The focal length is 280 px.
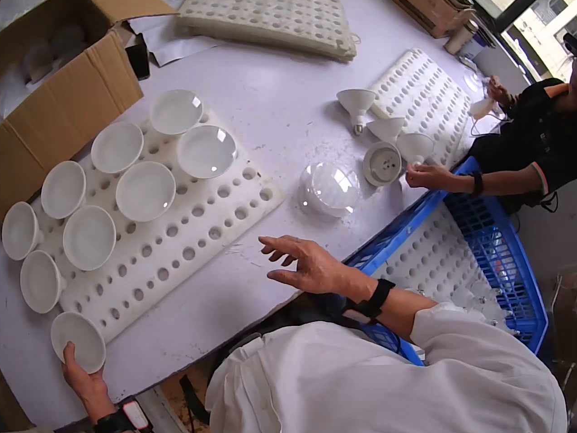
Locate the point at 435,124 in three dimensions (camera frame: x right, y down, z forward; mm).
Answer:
(513, -318, 835)

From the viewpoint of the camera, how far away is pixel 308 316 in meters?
0.536

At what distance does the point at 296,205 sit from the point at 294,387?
0.452 metres

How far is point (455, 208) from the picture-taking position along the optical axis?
0.924 meters

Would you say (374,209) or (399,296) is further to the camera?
(374,209)

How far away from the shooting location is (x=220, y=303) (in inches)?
21.73

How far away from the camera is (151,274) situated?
50.1cm

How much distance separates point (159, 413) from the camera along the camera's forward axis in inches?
32.51

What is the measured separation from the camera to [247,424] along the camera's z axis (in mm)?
222

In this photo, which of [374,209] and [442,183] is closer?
[442,183]

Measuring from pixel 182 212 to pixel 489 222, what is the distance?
986 mm

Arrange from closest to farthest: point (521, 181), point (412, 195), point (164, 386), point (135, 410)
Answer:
point (135, 410) < point (521, 181) < point (412, 195) < point (164, 386)

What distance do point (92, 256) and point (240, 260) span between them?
0.307 metres

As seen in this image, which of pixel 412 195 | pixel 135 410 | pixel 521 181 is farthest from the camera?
pixel 412 195

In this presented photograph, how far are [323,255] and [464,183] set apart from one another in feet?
1.463

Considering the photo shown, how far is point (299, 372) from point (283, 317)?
27.3cm

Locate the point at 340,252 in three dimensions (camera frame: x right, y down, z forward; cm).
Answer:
(12.6, 8.8, 65.8)

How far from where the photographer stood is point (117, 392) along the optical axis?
426mm

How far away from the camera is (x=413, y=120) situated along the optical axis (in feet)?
2.657

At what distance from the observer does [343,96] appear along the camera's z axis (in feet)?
2.454

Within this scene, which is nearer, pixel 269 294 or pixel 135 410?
pixel 135 410

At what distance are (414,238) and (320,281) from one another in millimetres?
607

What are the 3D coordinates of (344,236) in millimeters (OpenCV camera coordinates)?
(135, 48, 667)
